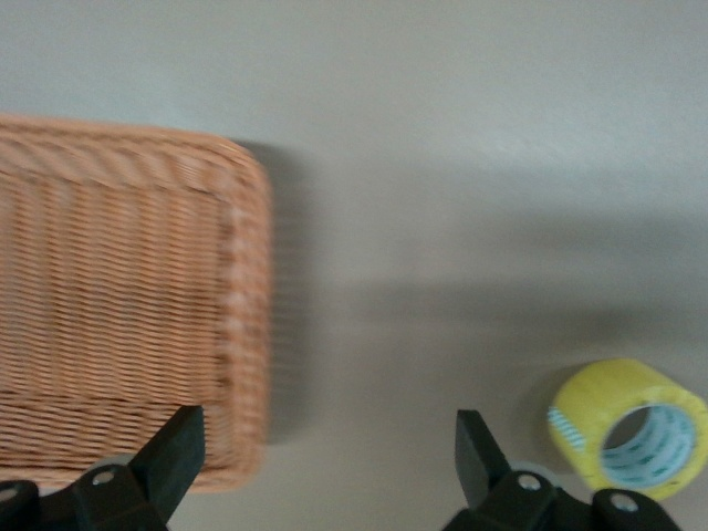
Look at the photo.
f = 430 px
Q: Which lateral direction decreases the gripper's distance from the yellow tape?
A: right
Q: In the photo, does the brown basket at (136, 227) need to be moved right or left to come in line with the stationary gripper?
A: right
Q: With respect to the picture, does the yellow tape head down or up to reach the brown basket at (136, 227)?
A: up
